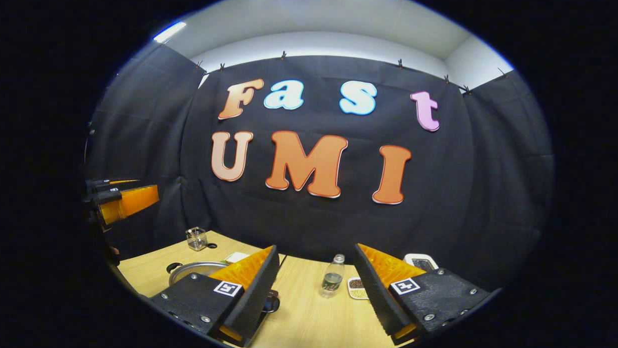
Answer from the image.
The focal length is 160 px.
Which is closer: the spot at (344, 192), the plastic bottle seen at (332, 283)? The plastic bottle seen at (332, 283)
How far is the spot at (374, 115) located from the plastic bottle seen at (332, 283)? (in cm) 68.6 cm
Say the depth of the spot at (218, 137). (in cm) 76.5 cm
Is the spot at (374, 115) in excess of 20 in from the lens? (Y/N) Y
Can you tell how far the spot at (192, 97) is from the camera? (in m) 0.809 m
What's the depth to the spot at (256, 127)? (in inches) 27.9 in
